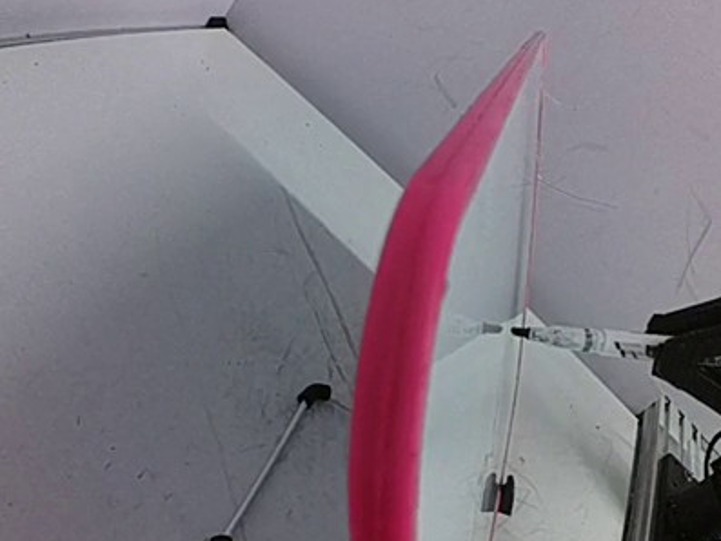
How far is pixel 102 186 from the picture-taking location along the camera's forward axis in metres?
0.43

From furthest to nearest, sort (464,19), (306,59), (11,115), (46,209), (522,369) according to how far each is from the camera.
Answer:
(306,59)
(464,19)
(522,369)
(11,115)
(46,209)

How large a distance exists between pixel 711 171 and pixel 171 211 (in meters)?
0.53

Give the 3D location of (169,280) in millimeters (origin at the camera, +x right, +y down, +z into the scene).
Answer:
(-130, 6, 410)

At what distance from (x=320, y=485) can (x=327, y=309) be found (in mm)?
159

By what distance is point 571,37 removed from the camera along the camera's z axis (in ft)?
2.00

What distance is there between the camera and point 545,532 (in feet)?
1.46

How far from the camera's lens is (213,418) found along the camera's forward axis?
35.6 cm

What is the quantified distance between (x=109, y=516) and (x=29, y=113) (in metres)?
0.33

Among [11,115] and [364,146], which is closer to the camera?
[11,115]

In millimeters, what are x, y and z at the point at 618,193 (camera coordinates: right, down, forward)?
(282, -87, 637)

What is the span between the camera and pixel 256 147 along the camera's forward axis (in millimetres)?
595

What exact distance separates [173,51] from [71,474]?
0.50m

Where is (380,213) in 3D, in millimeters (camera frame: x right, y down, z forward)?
(21, -60, 643)

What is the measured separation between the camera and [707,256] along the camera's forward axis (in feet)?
2.00

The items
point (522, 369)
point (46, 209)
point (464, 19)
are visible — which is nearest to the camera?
point (46, 209)

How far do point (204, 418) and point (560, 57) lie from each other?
520mm

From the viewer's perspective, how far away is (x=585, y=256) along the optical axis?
2.213 ft

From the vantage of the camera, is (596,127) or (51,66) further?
(596,127)

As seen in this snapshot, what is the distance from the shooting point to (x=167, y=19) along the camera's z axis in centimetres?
70.1

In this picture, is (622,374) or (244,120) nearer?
(244,120)

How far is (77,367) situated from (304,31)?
0.56 m

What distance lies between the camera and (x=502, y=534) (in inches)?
16.47
